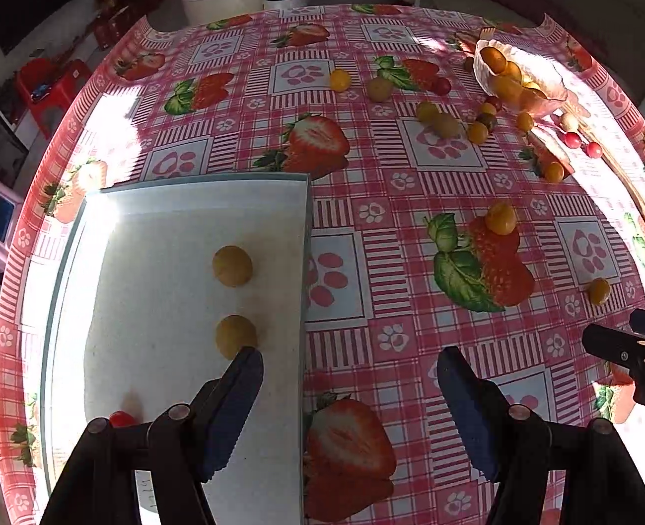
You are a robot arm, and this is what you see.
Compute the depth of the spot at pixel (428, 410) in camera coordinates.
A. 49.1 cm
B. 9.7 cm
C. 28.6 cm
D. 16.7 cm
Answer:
D
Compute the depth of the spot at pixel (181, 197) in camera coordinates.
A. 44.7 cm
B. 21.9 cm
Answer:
B
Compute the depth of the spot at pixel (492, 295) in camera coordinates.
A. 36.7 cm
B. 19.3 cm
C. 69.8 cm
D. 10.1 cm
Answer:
B
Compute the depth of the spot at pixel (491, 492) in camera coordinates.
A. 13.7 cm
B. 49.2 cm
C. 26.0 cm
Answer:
A
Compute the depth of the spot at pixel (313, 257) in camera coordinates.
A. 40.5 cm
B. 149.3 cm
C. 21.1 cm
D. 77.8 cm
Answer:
C
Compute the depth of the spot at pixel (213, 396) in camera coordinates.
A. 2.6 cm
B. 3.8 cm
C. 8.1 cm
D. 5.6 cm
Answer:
C
